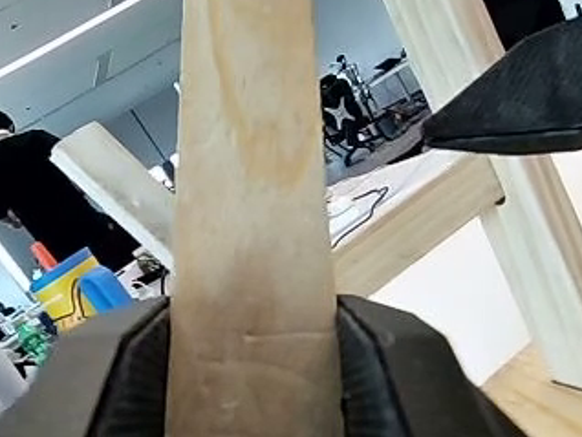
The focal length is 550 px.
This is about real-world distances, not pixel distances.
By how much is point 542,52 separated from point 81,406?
0.16 meters

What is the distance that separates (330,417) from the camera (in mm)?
85

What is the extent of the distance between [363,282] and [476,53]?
0.345 ft

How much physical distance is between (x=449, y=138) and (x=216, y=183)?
104 millimetres

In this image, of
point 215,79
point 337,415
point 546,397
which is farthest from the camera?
point 546,397

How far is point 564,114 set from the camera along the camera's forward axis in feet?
0.51

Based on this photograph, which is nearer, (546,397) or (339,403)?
(339,403)

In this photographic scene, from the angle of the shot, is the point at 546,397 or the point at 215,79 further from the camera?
the point at 546,397

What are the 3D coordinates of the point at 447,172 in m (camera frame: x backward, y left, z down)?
(-0.247, -0.066, -0.019)

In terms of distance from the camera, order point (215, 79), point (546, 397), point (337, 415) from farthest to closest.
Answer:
point (546, 397), point (215, 79), point (337, 415)

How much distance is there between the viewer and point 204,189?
3.97 inches

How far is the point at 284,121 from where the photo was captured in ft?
0.34

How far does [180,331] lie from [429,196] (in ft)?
0.56

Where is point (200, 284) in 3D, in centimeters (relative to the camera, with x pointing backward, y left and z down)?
(-9.4, 1.6, 1.1)

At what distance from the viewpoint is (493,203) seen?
250 mm

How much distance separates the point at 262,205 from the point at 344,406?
0.124 feet

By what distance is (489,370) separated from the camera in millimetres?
342

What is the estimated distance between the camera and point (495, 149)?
17.0cm

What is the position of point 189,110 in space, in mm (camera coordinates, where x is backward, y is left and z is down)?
(-105, 19, -20)

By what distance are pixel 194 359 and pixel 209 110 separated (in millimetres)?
46

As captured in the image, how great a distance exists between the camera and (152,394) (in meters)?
0.08

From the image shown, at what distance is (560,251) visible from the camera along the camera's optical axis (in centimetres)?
24.1
